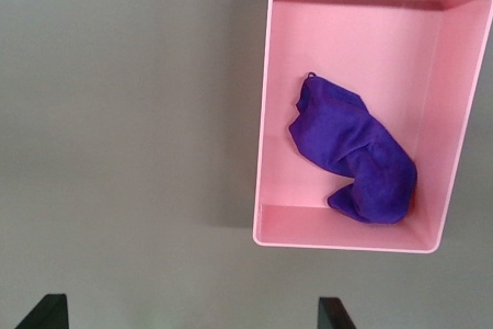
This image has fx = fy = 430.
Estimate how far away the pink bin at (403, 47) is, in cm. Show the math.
Actual span ~ 25.2 cm
Edge pixels: (262, 110), (465, 123)
Apparent span = sqrt((465 - 262)**2 + (123 - 110)**2) = 203 px
Depth = focal length * actual span / apparent span = 430 * 25.2 / 203 = 53.4 cm
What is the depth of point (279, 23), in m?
0.55
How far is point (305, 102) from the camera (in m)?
0.57
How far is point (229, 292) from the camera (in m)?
0.70
